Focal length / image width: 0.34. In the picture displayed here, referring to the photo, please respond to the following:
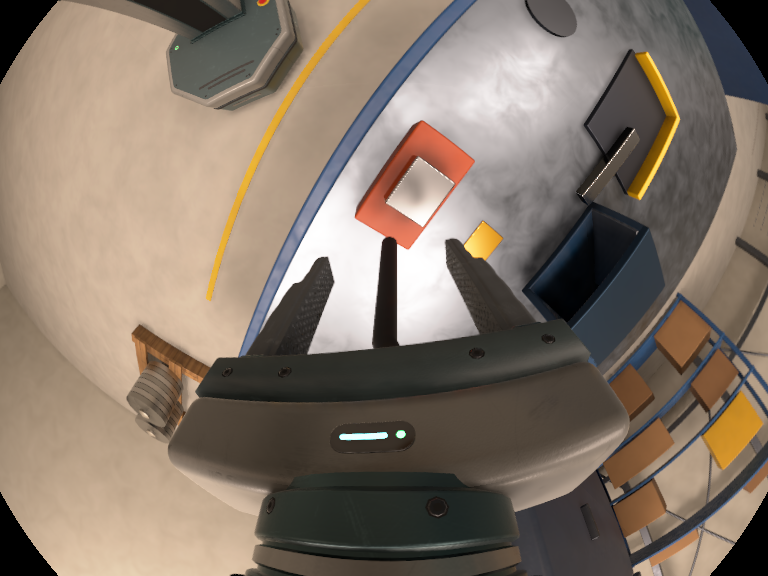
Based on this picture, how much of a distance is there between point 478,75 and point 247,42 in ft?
2.99

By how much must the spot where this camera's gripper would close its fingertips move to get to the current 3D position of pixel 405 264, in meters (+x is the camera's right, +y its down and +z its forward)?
(0.030, -0.015, 0.192)

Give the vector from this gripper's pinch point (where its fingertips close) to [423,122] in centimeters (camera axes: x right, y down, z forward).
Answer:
(4.0, -15.9, 3.8)

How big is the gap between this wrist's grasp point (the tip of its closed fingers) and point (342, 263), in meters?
0.20

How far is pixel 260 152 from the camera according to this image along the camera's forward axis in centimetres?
99.9

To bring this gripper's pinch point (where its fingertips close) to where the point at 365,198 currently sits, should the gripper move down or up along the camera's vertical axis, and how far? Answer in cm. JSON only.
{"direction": "up", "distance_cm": 8.3}

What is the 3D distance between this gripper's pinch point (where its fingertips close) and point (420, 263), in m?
0.20

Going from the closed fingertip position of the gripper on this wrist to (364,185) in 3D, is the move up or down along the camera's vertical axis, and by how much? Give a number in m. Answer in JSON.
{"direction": "up", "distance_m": 0.117}

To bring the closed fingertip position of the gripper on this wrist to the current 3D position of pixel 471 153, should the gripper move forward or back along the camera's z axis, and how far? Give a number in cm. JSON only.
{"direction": "forward", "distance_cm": 10.9}

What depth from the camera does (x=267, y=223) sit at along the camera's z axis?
1.18 meters

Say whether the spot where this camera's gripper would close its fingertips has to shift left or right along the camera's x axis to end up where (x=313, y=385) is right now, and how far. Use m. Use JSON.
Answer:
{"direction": "left", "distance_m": 0.023}

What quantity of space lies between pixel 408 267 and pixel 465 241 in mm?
97

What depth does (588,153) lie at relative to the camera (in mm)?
305

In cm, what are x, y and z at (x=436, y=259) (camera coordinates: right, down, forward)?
(8.1, -4.4, 39.7)

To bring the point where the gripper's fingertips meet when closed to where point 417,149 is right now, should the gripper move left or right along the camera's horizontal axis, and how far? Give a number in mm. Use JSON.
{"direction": "right", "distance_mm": 34}

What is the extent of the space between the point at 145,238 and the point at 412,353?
6.117ft

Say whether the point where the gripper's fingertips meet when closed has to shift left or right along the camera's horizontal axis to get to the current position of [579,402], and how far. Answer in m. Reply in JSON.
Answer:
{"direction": "right", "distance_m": 0.043}

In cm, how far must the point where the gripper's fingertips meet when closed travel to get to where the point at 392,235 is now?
11.3

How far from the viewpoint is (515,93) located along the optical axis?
0.875 ft

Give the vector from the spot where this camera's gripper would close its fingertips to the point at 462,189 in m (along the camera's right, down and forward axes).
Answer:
(0.108, -0.118, 0.135)
